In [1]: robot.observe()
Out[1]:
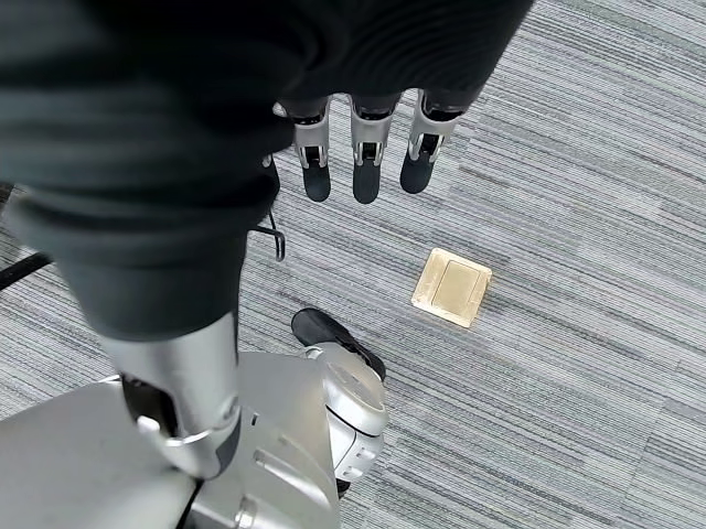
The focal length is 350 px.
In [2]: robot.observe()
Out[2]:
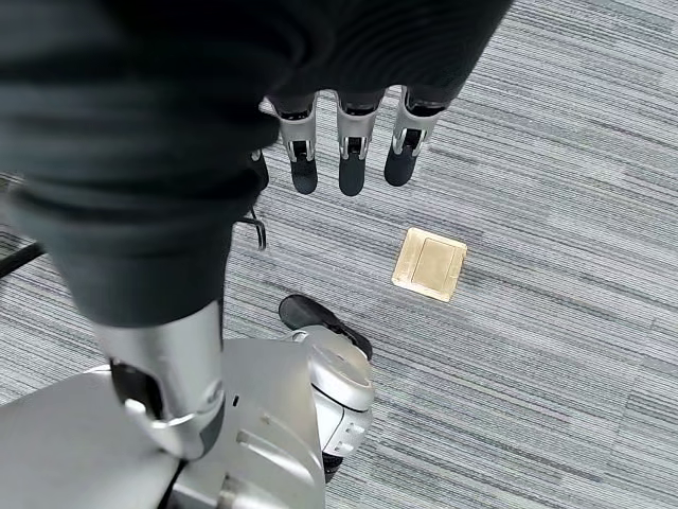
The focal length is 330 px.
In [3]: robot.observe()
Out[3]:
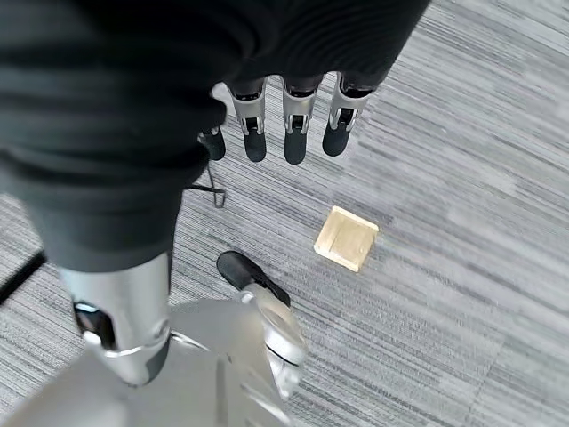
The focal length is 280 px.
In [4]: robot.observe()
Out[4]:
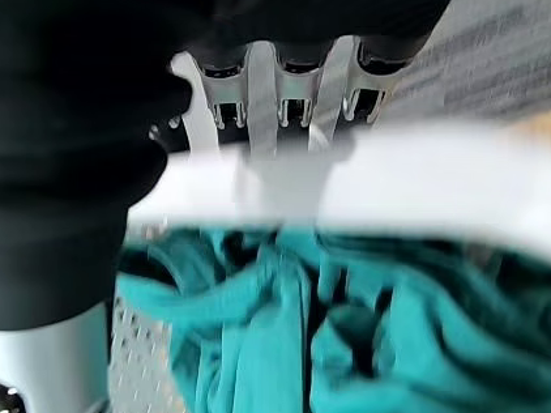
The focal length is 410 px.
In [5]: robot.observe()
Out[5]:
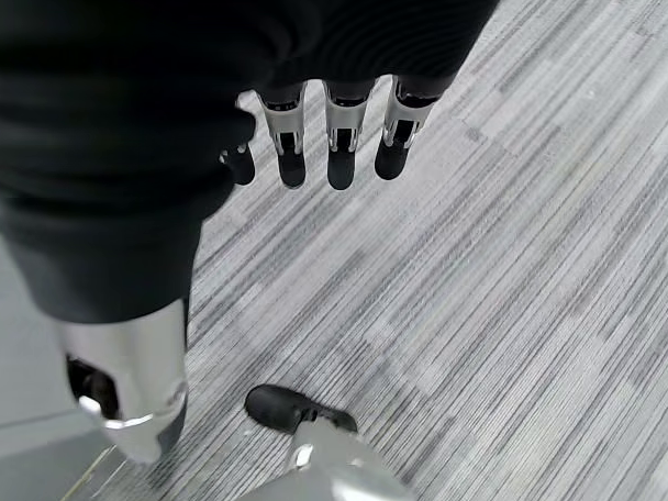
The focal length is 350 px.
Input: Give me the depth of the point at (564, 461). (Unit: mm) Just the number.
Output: 556
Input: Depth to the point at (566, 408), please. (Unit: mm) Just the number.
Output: 576
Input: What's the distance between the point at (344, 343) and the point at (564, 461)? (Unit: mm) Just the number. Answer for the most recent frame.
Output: 386
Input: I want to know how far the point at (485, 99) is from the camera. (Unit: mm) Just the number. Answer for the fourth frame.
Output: 547
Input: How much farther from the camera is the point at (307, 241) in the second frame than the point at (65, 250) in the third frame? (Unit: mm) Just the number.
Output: 535
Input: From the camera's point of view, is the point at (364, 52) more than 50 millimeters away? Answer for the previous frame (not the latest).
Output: yep
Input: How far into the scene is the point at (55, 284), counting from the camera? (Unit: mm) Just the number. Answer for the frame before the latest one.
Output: 59
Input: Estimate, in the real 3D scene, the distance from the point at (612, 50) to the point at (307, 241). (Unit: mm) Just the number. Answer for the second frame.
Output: 635
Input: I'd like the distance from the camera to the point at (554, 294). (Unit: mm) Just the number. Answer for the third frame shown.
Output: 586
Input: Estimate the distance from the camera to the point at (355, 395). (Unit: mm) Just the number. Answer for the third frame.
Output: 593
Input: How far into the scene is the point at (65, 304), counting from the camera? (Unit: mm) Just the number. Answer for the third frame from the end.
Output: 604
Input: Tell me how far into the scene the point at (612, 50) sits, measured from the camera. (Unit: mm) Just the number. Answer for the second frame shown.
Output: 587
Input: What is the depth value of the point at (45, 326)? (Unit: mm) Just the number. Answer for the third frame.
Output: 604
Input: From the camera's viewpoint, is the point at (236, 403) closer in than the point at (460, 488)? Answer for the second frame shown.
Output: yep
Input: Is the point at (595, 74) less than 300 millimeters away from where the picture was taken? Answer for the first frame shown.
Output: nope
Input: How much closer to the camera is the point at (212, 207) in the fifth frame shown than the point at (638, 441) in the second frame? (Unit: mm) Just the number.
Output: 487
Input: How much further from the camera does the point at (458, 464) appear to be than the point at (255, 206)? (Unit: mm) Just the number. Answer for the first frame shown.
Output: 515
